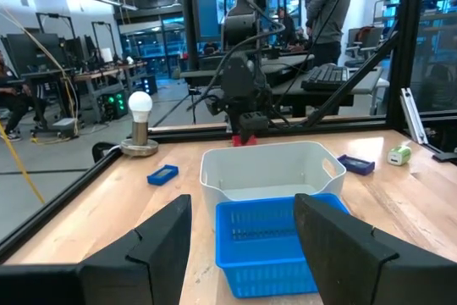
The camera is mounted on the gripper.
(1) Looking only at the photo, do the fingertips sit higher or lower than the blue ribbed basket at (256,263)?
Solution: higher
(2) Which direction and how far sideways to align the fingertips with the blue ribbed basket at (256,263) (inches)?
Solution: 1.0 in right
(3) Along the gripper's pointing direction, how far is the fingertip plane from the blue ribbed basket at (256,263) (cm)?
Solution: 10.5 cm
